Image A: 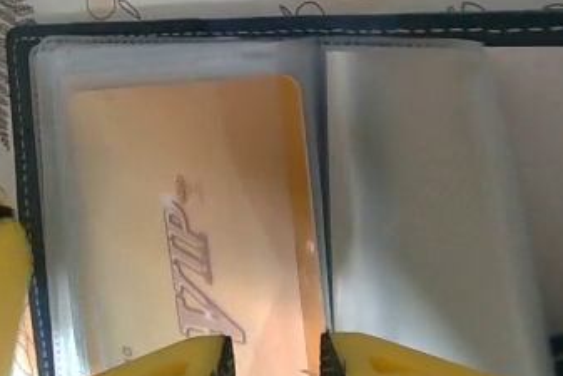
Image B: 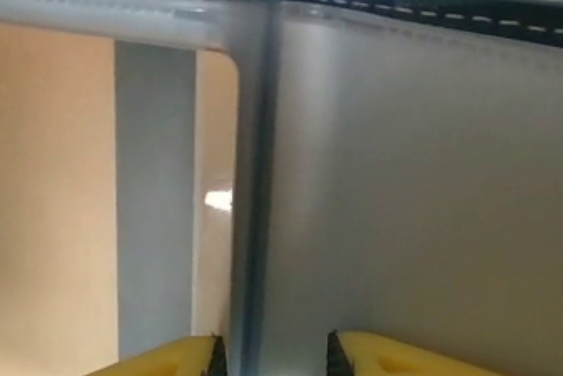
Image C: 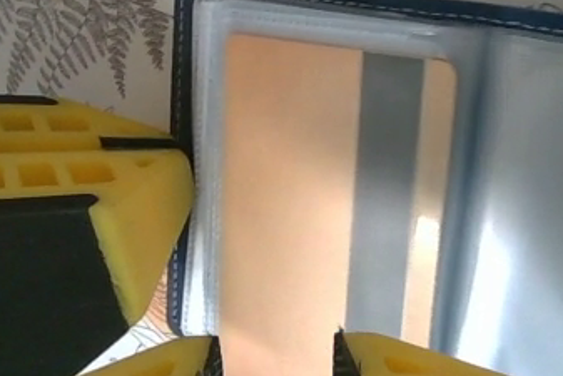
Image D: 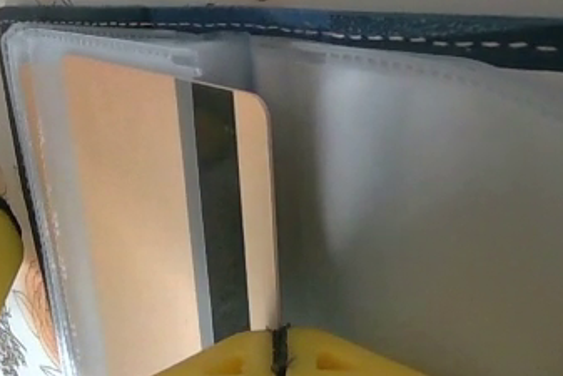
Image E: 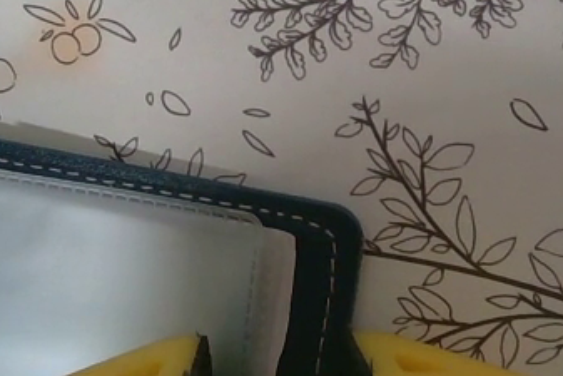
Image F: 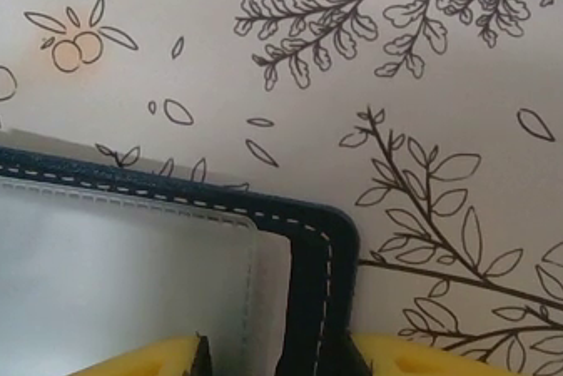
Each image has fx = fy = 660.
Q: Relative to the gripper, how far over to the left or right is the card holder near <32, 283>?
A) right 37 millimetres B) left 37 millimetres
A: B
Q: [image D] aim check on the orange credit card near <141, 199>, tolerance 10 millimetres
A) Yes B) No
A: B
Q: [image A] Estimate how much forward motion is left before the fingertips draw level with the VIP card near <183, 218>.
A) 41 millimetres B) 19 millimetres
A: A
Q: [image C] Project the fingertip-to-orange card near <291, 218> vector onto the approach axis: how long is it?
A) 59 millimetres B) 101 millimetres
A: A
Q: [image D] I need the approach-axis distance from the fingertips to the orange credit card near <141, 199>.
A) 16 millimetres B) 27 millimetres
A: B
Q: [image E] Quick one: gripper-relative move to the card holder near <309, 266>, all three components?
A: right 4 millimetres, up 13 millimetres and forward 5 millimetres
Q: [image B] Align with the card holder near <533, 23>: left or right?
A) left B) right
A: B
